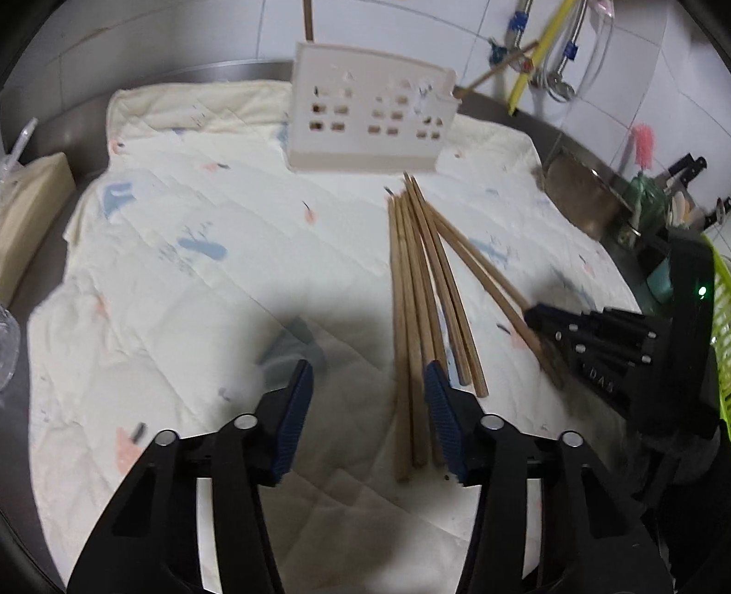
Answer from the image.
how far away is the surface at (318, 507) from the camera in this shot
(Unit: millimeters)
I'd estimate 107 mm.
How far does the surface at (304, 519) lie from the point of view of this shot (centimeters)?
Estimated at 10 cm.
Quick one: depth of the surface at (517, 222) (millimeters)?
Approximately 309 mm.
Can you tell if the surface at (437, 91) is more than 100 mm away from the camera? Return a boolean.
True
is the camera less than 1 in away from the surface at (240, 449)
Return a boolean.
False
